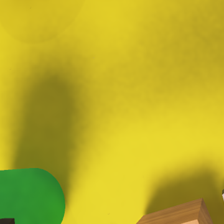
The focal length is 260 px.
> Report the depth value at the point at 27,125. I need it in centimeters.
19.3 centimeters.
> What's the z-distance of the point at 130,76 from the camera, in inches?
The camera is 6.5 inches from the point at 130,76.
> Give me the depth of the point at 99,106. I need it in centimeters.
Depth: 17.1 centimeters.
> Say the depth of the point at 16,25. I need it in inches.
About 8.0 inches from the camera.
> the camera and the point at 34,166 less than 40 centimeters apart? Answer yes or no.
Yes.
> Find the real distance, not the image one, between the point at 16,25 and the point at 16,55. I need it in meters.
Estimated: 0.023 meters.
